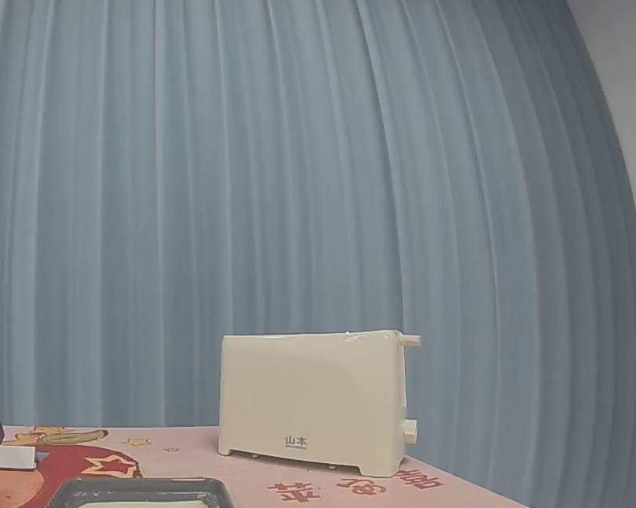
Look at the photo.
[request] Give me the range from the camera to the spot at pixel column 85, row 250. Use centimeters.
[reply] 104.2 cm
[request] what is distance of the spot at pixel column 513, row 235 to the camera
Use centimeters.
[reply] 175.5 cm
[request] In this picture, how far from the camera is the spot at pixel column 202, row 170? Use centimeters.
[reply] 124.8 cm
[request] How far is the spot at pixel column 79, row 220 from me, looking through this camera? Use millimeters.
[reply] 1053 mm
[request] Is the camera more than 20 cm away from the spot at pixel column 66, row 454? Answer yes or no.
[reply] yes
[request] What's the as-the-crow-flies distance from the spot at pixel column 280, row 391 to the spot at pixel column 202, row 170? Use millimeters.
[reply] 916 mm
